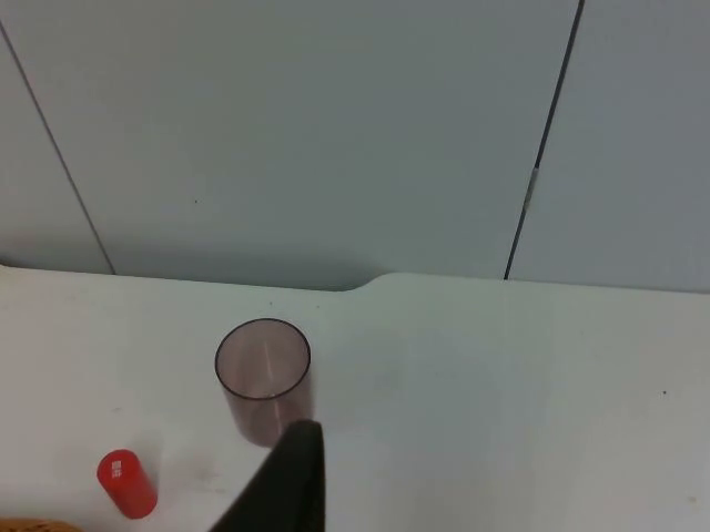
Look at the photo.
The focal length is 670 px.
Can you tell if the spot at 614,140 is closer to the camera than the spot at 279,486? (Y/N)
N
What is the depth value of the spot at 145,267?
70.3 cm
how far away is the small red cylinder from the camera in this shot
47.6 cm
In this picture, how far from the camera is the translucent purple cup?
55.5 cm
